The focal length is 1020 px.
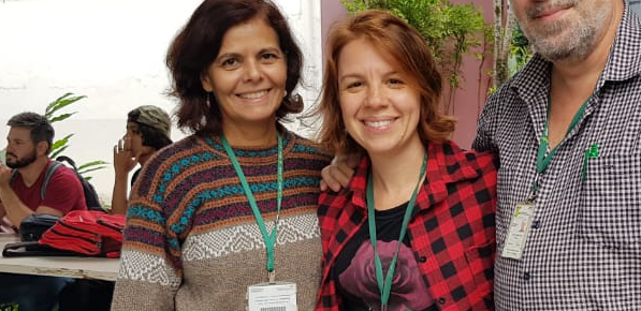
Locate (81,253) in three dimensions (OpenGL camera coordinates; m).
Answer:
(-1.16, -0.48, -5.07)

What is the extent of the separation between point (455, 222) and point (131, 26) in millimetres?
12812

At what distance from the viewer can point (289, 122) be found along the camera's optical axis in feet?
7.56

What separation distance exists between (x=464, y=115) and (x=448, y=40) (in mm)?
2603

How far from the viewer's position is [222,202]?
2.01m

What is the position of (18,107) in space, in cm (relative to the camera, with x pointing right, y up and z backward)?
(-435, 67, -1528)

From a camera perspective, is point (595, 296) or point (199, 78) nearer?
point (595, 296)

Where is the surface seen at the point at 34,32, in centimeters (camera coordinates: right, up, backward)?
(-401, 172, -1497)

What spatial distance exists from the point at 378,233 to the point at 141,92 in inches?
506

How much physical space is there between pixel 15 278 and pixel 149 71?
853 cm

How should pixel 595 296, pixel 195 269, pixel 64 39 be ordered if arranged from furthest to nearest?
pixel 64 39 → pixel 195 269 → pixel 595 296

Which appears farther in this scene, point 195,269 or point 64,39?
point 64,39

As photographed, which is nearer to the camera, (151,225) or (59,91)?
(151,225)

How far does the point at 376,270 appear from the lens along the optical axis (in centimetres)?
190

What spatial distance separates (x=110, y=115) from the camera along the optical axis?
14.7 meters

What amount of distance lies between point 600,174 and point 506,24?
1529 cm

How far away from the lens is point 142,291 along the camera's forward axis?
6.43 ft

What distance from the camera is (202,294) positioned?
6.49ft

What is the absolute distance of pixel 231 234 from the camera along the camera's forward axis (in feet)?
6.50

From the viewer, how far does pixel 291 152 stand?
7.00ft

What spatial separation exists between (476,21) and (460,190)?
39.5 ft

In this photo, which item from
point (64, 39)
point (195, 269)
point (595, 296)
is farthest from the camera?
point (64, 39)

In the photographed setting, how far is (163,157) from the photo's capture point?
6.74ft
